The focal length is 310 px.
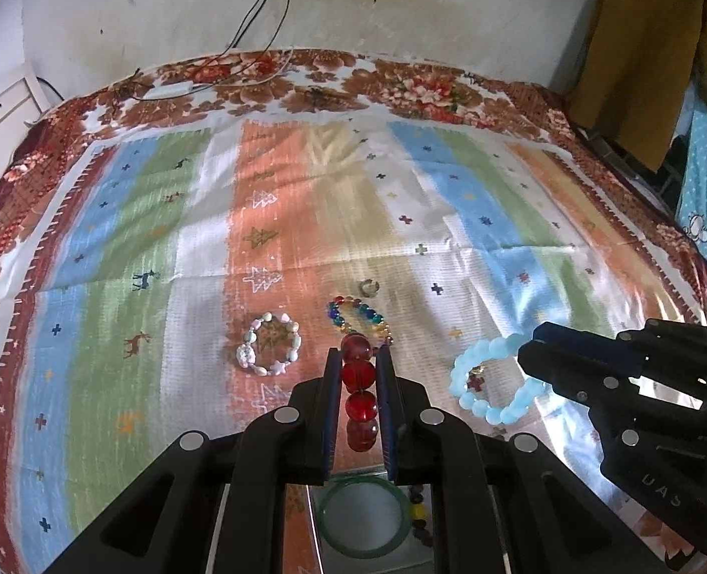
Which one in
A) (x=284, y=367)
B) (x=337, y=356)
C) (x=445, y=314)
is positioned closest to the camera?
(x=337, y=356)

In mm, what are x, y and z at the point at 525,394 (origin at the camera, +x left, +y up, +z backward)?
(-88, -56, -134)

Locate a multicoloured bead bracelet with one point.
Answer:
(360, 316)

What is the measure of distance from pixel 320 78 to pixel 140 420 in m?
0.84

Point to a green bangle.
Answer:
(365,519)

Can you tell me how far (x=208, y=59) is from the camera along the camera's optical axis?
0.65 m

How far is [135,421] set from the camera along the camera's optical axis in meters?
0.20

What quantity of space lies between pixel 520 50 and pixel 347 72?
0.72m

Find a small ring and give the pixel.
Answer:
(369, 287)

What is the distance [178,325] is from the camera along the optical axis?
26.8 cm

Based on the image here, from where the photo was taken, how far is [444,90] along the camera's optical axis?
0.76 m

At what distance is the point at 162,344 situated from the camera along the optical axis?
9.91 inches

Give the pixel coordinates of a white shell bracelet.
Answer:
(268, 344)

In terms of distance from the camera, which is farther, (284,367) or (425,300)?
(425,300)

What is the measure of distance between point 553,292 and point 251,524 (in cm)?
44.8

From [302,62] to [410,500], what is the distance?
0.98 meters

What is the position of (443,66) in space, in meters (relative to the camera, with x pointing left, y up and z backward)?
(-0.305, 0.755, -0.822)

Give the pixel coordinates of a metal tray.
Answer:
(378,566)

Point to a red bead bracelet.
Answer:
(360, 394)

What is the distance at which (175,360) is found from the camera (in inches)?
9.65

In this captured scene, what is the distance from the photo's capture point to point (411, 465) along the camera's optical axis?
0.212 ft

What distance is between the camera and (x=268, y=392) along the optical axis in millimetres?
247

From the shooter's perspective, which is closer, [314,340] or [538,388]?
[538,388]
